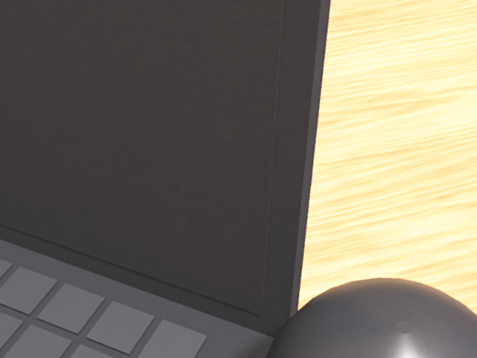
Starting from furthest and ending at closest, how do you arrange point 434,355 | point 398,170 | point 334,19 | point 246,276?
1. point 334,19
2. point 398,170
3. point 246,276
4. point 434,355

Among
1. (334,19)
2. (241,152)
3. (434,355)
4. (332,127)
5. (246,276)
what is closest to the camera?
(434,355)

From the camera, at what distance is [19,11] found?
0.20 metres

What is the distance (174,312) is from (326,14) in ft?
0.37

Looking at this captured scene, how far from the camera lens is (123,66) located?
0.20 meters

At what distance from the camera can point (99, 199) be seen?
0.750 feet

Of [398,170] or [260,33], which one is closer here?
[260,33]

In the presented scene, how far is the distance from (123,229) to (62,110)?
1.69 inches

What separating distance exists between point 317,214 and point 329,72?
10.4 cm

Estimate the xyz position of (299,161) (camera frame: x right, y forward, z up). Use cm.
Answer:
(1.6, 18.8, 0.5)

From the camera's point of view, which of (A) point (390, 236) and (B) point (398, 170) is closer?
(A) point (390, 236)

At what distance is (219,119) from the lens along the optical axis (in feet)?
0.63

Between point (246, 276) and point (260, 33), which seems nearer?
point (260, 33)

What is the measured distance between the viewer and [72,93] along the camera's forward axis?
8.26 inches

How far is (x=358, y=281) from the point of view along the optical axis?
18.4 cm

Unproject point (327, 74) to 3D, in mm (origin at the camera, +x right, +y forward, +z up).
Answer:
(45, 364, 53)

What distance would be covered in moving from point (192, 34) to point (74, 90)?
0.05 m

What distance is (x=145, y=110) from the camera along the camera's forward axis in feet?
0.66

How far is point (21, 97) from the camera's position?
0.720 feet

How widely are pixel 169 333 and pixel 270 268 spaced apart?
0.137ft

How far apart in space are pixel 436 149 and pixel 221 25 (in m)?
0.17

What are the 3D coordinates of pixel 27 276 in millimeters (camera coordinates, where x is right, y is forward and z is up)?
(-73, 248, -33)

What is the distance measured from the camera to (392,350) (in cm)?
15.9
